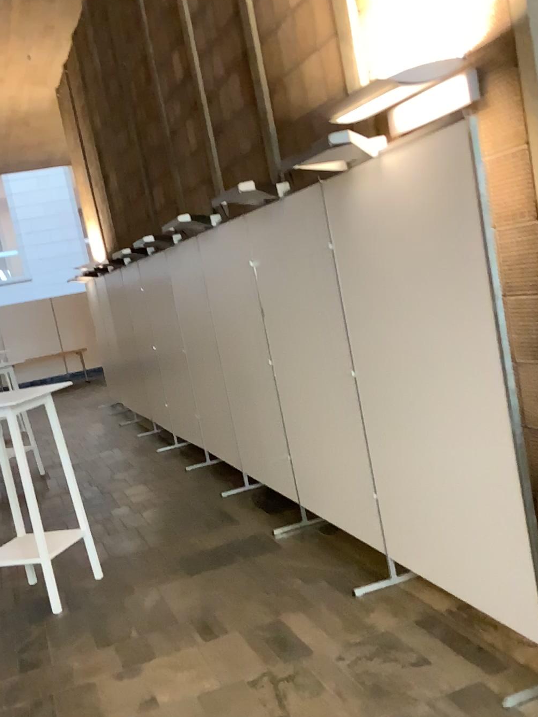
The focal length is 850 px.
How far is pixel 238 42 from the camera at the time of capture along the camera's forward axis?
5028 millimetres

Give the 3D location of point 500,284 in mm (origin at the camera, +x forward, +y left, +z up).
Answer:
(3068, -832, 266)

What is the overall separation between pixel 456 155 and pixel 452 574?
5.49 feet

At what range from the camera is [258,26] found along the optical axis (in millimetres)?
4734

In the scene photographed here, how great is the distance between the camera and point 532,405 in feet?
10.2

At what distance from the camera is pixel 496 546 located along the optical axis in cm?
307

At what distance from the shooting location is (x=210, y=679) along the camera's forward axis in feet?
11.2

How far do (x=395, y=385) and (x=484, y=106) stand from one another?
116 centimetres

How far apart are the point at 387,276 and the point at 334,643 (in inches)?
60.8

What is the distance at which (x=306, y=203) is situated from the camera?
4041mm

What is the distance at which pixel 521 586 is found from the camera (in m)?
2.97

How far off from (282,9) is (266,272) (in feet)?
4.42

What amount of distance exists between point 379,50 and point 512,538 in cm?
201

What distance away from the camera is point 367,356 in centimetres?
375

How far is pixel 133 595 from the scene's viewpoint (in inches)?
180

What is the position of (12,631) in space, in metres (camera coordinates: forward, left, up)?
(4.37, 1.33, -1.41)

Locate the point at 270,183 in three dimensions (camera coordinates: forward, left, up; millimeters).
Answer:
(4225, -8, 862)
